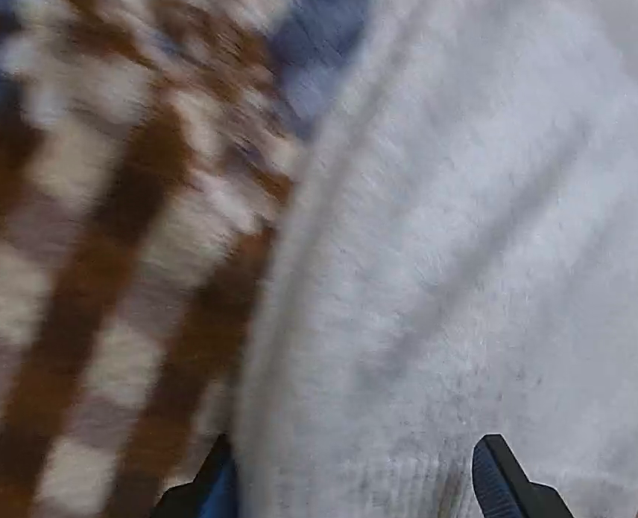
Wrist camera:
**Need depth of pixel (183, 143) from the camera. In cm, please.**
9.7

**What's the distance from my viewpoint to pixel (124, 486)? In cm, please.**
8.5

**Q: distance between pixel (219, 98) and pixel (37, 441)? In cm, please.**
8.6

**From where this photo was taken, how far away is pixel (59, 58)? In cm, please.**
8.1

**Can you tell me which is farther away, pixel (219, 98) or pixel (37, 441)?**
pixel (219, 98)

